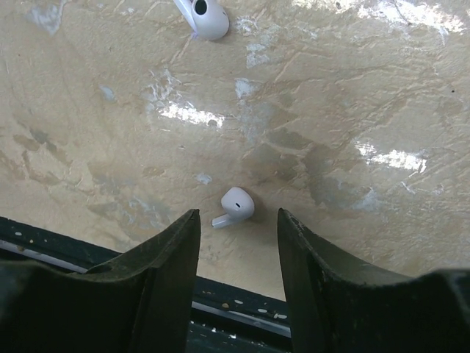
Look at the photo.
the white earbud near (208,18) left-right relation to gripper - left
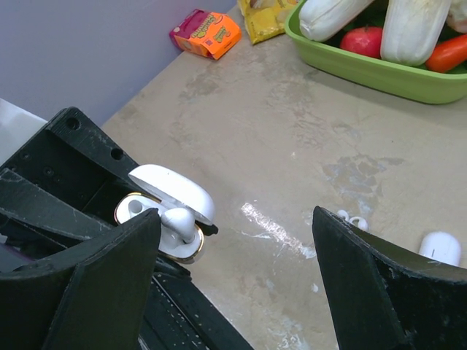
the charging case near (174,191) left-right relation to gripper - left
